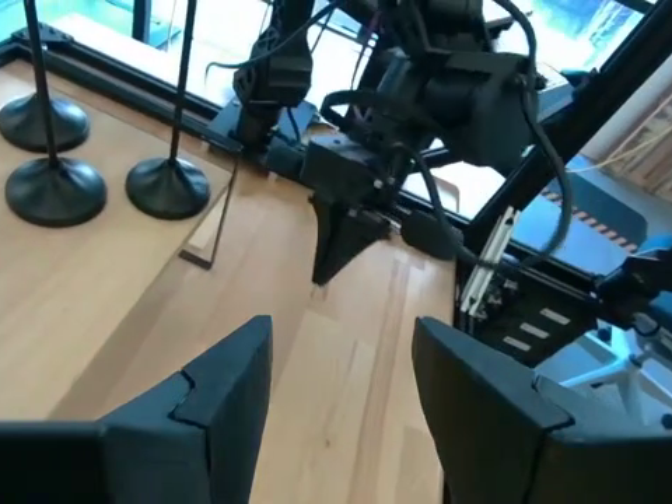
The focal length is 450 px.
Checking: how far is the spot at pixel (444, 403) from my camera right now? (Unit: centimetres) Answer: 8.9 cm
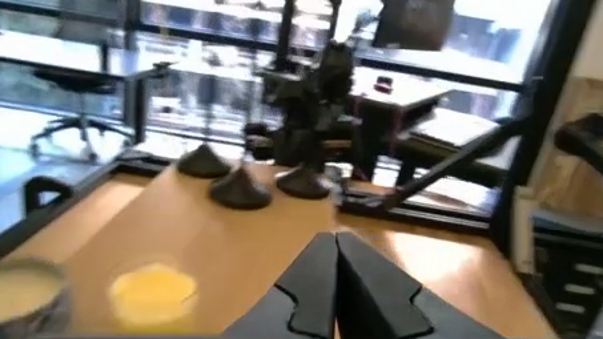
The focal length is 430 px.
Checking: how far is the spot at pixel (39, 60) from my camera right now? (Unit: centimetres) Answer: 199.9 cm
